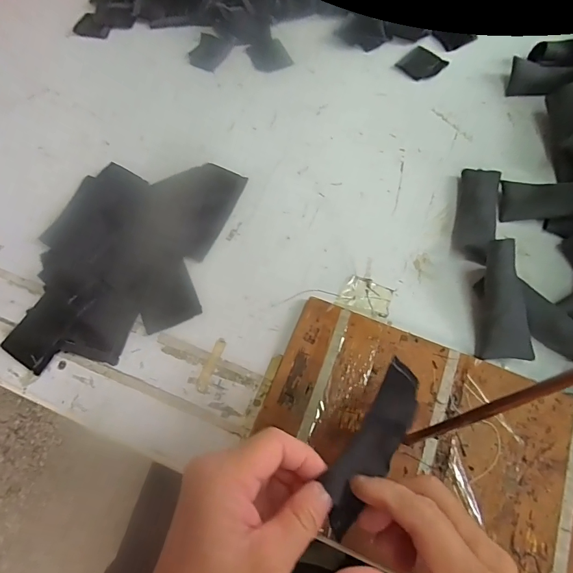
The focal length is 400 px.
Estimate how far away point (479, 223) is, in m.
0.396
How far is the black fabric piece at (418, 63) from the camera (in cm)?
50.9
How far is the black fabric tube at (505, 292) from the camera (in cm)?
34.7
